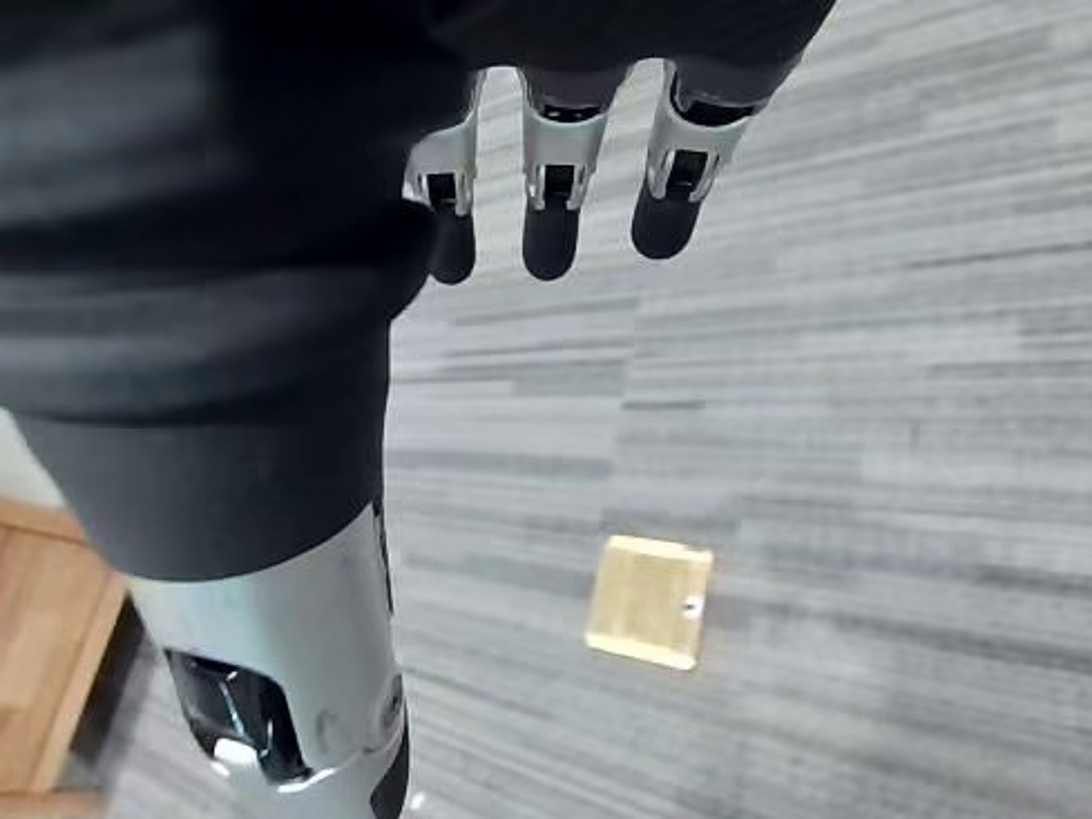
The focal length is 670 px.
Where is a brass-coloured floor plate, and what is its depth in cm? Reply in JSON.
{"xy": [653, 583], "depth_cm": 67.2}
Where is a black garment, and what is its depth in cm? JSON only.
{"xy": [130, 90], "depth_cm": 4.2}
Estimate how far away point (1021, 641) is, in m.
0.496
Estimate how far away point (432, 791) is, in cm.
72.7
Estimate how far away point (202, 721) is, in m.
0.074
